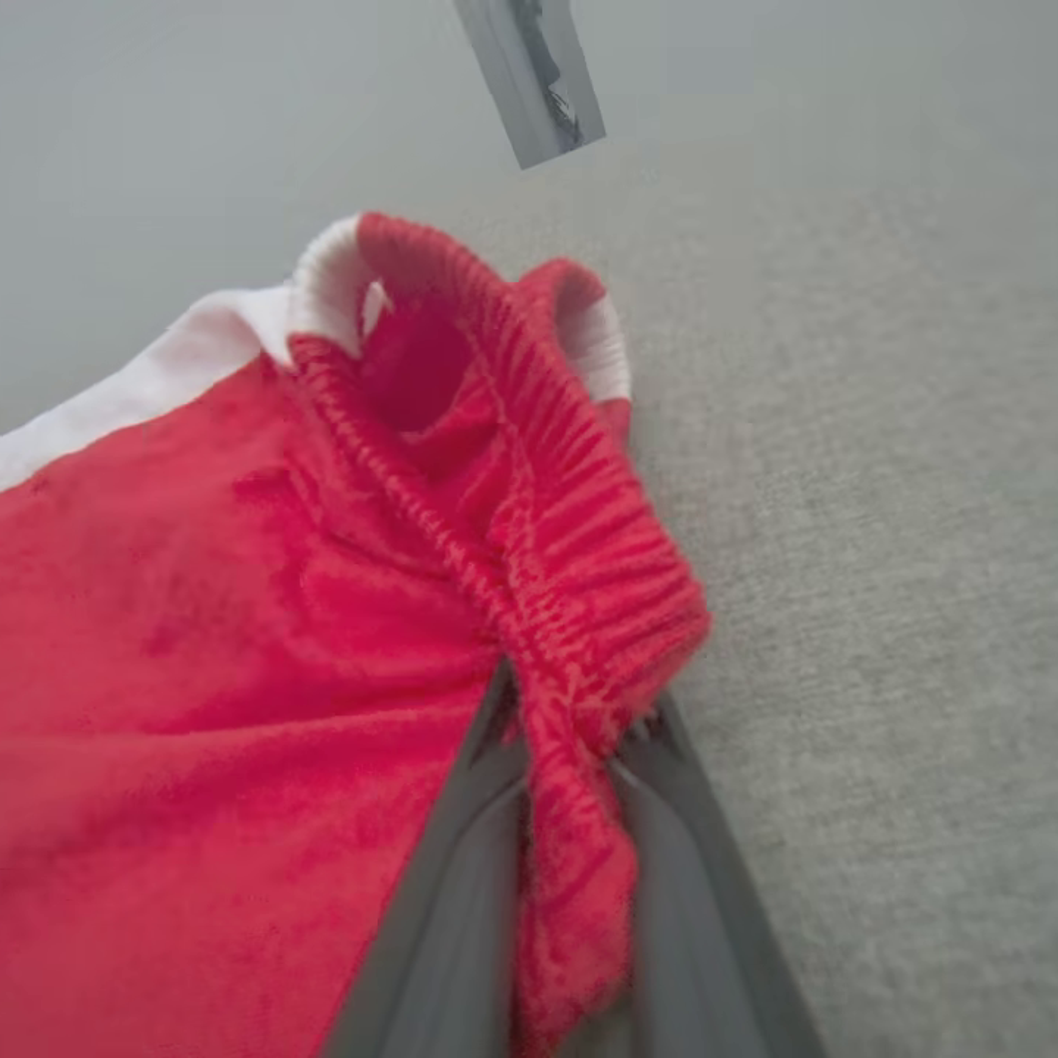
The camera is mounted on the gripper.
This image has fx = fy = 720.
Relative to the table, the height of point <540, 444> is 0.9 inches.
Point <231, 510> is 0.6 inches above the table.
